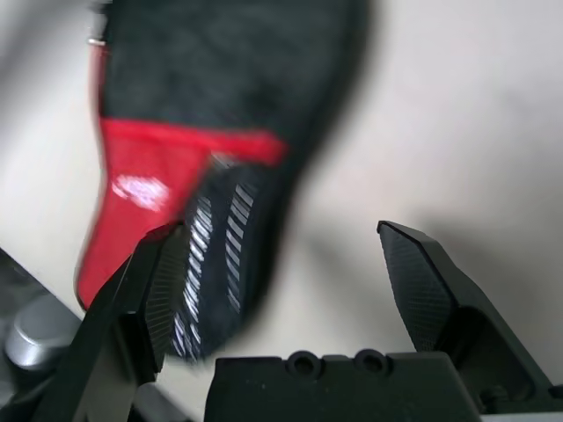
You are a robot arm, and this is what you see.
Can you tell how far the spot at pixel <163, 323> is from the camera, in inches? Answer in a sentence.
The spot at pixel <163, 323> sits 3.7 in from the camera.
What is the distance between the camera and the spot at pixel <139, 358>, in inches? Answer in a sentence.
Relative to the camera, the spot at pixel <139, 358> sits at a depth of 3.3 in.
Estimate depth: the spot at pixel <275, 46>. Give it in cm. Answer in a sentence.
Seen from the camera, the spot at pixel <275, 46> lies at a depth of 20.0 cm.
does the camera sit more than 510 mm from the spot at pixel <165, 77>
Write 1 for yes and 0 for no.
0
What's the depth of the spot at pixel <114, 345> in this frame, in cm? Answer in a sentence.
The camera is separated from the spot at pixel <114, 345> by 7.5 cm.
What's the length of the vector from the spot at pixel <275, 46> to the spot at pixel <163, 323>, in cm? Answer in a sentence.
The distance separating the spot at pixel <275, 46> and the spot at pixel <163, 323> is roughly 16.8 cm.
